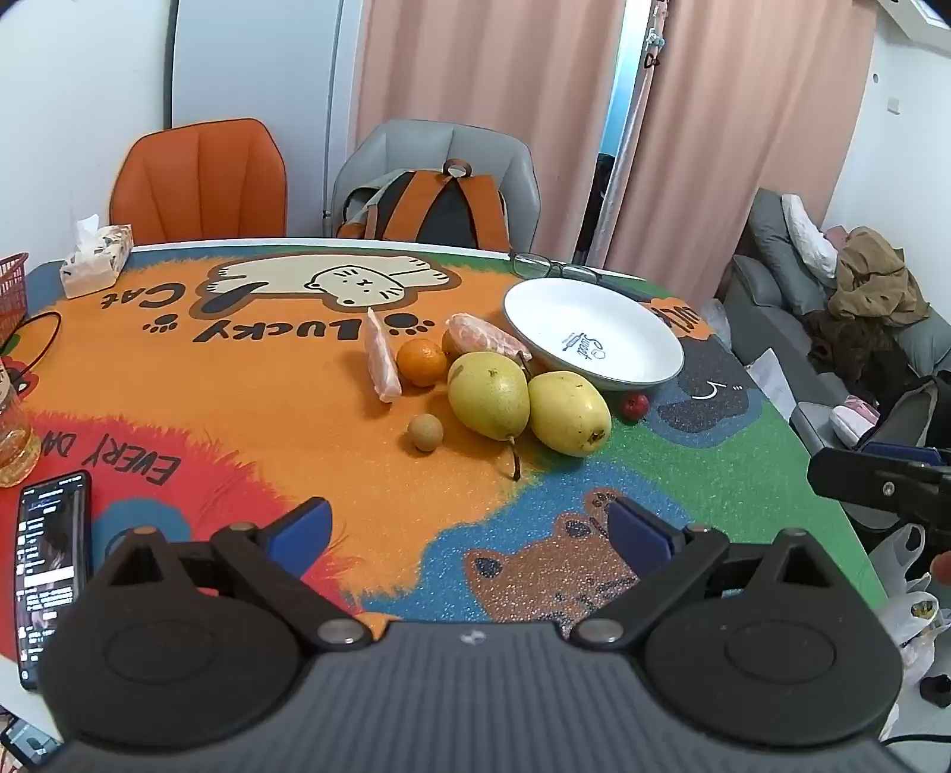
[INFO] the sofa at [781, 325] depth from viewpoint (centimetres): 161.9
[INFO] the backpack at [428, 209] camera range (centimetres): 84.6
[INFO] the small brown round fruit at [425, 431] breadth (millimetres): 27
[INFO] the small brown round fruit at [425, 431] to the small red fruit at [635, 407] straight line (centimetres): 19.8
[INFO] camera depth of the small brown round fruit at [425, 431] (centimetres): 32.4
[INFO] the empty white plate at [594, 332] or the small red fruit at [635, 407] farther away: empty white plate
